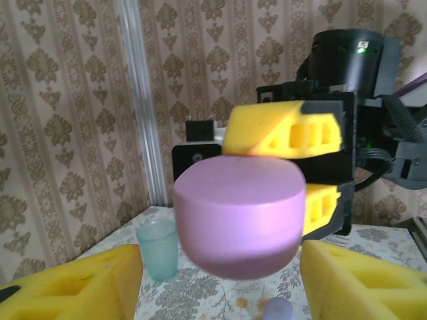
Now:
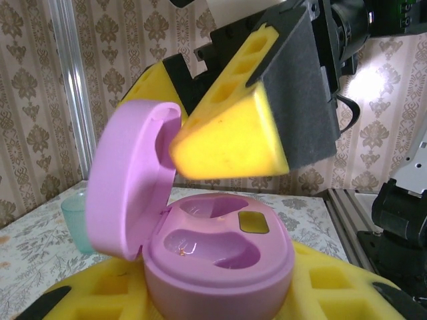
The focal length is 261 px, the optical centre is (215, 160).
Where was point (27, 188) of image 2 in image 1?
[105, 214]
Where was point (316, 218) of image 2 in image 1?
[402, 253]
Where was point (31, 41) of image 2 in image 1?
[112, 84]
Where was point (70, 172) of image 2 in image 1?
[140, 198]
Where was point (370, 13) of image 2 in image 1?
out of view
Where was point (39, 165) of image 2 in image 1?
[115, 193]
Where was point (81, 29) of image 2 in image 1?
[150, 68]
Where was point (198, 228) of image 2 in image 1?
moved
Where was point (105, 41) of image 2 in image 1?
[172, 77]
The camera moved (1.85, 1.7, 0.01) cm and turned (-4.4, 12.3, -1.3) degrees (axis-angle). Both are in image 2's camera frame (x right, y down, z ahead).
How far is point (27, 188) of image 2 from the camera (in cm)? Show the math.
In image 1: (105, 214)
Lens distortion: small
With the camera's turn undone = (105, 214) rotated by (4.4, -12.3, 1.3) degrees = (32, 195)
Disparity in y = 195 − 188 = 7 px, too small to triangulate
Estimated depth ≈ 63.2 cm
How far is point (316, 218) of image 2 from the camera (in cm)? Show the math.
In image 1: (402, 253)
Lens distortion: small
With the camera's turn undone = (402, 253) rotated by (4.4, -12.3, 1.3) degrees = (323, 225)
Disparity in x = 323 − 316 = 7 px, too small to triangulate
Estimated depth ≈ 58.3 cm
